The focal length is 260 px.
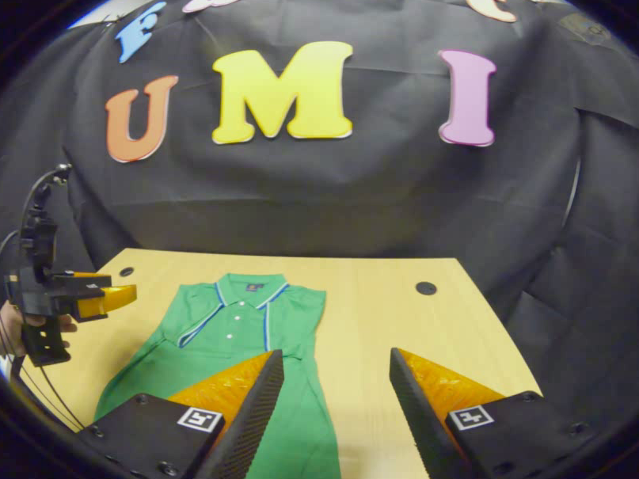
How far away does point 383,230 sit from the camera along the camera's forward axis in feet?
2.184

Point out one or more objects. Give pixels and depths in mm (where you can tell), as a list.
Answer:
- bare table (380, 325): 463 mm
- shirt (237, 340): 425 mm
- cable (28, 214)

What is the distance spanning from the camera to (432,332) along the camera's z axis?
426 millimetres

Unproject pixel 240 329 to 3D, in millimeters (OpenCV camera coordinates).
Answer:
(-157, 199, 453)

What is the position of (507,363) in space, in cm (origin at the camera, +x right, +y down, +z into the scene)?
(33.4, 25.3, 31.0)

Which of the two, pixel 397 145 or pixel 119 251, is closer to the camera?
pixel 397 145

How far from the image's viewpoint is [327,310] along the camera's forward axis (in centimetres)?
51.4

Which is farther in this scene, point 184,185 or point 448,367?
point 184,185

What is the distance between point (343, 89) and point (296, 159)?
0.751 feet

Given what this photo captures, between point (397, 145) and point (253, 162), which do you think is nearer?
point (397, 145)

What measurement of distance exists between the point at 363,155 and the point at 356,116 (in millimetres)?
110

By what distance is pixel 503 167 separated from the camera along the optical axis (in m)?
0.512

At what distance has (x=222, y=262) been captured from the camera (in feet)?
2.317

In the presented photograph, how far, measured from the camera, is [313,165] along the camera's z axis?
0.595 meters

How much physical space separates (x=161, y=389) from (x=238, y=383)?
1.191 feet

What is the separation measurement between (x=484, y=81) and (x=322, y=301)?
73.6 cm

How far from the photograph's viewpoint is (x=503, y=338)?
0.369 m

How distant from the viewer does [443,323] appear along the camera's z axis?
1.458ft
